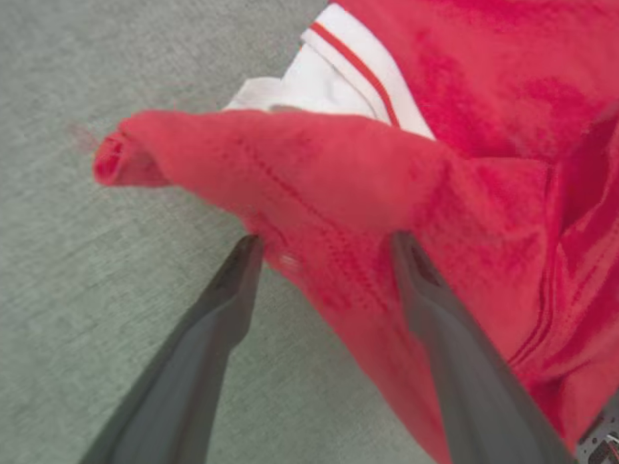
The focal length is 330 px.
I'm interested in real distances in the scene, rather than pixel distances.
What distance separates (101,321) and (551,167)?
0.577ft

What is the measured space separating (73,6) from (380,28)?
10.8 centimetres

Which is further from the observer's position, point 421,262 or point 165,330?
point 165,330

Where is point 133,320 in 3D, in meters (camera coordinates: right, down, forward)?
(-0.058, 0.029, 0.115)

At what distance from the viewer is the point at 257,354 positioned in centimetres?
12.3

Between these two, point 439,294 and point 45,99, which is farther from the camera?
point 45,99

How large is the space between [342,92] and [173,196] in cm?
7.0

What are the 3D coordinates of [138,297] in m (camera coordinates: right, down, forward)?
(-0.057, 0.022, 0.115)

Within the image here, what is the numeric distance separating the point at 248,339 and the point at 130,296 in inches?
1.65

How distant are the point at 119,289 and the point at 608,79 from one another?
8.58 inches

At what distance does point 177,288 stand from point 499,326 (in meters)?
0.116

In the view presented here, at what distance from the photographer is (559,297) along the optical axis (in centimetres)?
11.6

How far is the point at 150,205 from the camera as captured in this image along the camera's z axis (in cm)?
11.5

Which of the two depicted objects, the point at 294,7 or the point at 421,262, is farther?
the point at 294,7

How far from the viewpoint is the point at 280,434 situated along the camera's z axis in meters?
0.127

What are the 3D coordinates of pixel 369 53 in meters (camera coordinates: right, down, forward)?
(0.022, -0.068, 0.119)

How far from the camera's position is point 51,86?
0.111m

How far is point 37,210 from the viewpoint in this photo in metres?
0.110

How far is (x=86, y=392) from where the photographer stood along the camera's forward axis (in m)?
0.113

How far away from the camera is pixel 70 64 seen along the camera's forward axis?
0.367 feet

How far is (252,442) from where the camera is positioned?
4.91 inches
